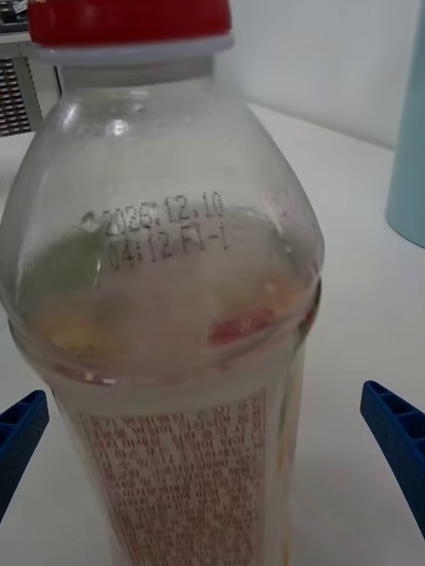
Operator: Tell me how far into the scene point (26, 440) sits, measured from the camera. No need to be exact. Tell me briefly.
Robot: Looks like 124 millimetres.
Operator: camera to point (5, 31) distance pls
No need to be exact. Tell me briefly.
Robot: Around 1355 millimetres.
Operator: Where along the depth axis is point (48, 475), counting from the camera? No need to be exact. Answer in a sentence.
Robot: It's about 204 millimetres away.
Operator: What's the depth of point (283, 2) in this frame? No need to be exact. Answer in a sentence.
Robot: I'd estimate 665 millimetres.
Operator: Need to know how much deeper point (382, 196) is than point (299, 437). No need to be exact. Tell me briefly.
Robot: 228 millimetres more distance.
